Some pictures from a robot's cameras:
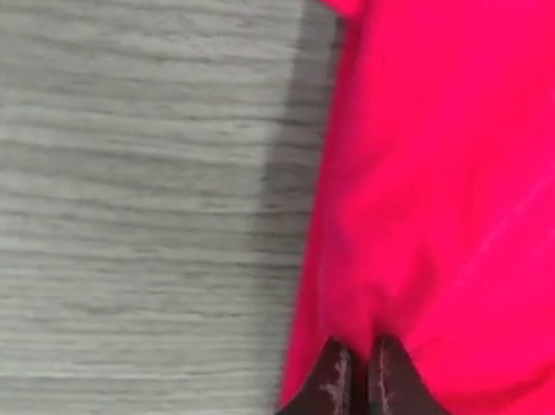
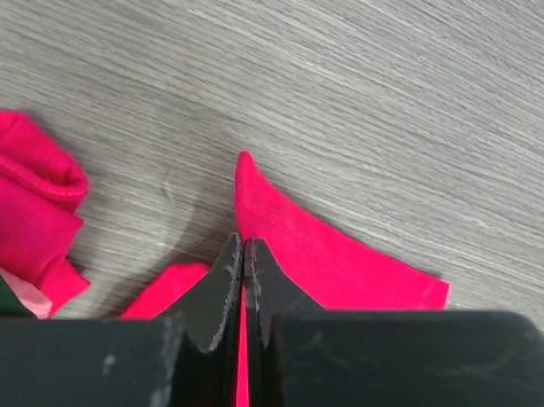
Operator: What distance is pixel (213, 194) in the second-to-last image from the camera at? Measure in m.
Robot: 0.147 metres
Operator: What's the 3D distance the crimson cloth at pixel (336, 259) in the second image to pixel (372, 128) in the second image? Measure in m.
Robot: 0.069 metres
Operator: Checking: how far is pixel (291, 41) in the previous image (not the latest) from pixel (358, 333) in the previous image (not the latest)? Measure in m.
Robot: 0.056 metres
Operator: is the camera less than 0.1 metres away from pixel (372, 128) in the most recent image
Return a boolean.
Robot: False
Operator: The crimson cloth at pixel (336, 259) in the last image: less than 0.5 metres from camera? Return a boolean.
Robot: True
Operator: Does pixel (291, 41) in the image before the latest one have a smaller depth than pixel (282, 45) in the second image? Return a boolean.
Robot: True
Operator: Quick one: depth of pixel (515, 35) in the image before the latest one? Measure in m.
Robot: 0.135 metres
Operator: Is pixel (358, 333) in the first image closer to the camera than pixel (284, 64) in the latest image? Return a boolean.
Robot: True
